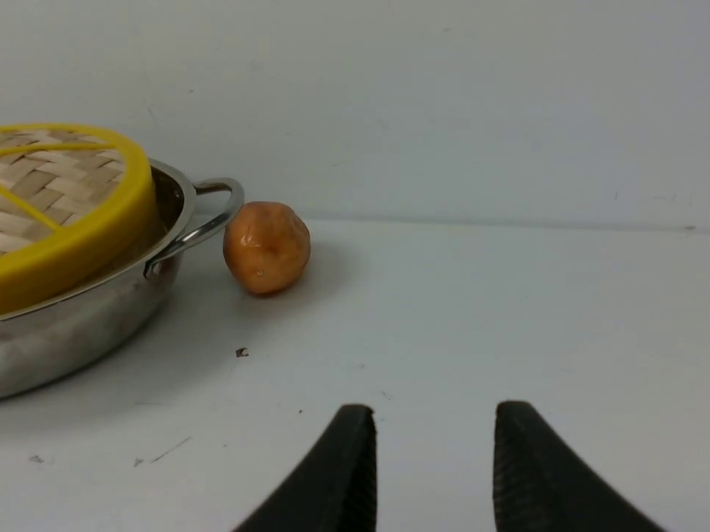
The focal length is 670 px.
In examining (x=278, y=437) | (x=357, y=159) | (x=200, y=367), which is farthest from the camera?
(x=357, y=159)

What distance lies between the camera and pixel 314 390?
39.6 cm

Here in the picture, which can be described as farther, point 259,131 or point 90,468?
point 259,131

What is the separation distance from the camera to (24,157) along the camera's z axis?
48.7 cm

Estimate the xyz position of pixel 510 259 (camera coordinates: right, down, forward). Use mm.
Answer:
(122, -5, 519)

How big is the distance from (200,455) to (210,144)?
32.2 cm

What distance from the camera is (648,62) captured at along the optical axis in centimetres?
48.1

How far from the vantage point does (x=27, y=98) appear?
61.6 centimetres

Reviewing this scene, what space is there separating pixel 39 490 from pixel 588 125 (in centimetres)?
43.7

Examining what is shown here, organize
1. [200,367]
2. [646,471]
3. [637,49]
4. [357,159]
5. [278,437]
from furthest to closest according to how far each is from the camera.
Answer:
[357,159] → [637,49] → [200,367] → [278,437] → [646,471]

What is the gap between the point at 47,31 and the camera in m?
0.578

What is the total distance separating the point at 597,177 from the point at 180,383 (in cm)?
35.6

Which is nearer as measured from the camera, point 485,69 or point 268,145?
point 485,69

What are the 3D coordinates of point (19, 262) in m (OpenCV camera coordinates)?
(-0.178, -0.002, 0.378)

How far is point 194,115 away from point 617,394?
411 millimetres

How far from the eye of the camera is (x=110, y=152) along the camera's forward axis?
0.485 m

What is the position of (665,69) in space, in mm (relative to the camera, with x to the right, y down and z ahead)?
(228, -145, 480)

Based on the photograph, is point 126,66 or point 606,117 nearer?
point 606,117

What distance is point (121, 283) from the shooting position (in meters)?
0.405

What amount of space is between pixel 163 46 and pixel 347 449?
531mm

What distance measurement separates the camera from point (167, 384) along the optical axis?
0.410 metres

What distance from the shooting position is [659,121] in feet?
1.643

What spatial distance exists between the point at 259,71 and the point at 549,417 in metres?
0.358
